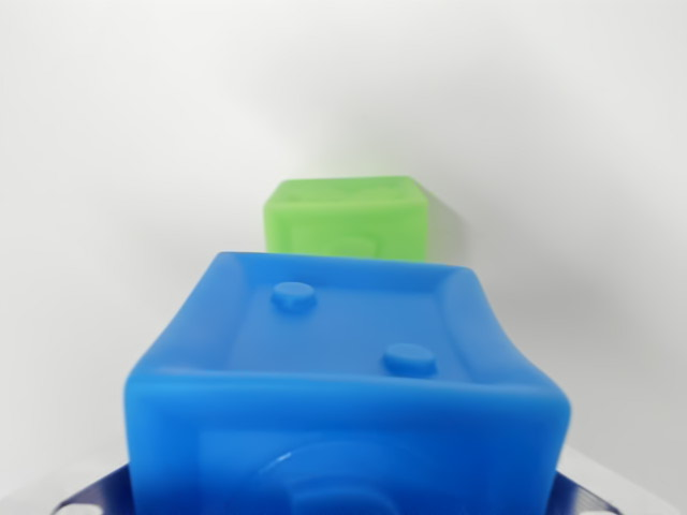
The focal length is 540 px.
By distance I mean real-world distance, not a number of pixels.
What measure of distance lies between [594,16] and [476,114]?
0.06 m

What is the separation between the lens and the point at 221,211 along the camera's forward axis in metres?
0.23

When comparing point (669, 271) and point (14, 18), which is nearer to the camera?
point (14, 18)

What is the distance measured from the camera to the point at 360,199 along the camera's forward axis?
7.30 inches

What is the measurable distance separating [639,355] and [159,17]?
247 mm

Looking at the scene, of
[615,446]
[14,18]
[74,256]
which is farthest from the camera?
[615,446]

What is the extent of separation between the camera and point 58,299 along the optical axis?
240 millimetres

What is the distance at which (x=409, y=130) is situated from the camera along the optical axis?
8.67 inches

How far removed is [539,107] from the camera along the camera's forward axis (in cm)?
21.7

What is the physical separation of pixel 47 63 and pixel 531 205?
20.2 cm

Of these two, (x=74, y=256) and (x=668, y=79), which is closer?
(x=668, y=79)

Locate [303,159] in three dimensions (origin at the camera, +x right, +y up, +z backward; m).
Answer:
(-0.020, 0.041, -0.223)

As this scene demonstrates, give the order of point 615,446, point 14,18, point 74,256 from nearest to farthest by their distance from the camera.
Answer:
point 14,18, point 74,256, point 615,446

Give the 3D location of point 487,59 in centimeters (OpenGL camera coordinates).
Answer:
(5.3, 7.8, -21.2)

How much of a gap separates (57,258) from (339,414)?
0.685 ft

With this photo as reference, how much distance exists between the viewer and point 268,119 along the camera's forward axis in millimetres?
219

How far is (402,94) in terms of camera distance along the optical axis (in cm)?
21.6

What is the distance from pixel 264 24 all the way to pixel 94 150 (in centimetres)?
8.6

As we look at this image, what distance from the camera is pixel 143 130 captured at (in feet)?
0.72

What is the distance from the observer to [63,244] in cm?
23.3

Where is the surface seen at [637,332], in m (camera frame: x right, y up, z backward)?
(0.126, -0.032, -0.243)

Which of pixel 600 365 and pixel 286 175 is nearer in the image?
pixel 286 175

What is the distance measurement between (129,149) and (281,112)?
64 mm
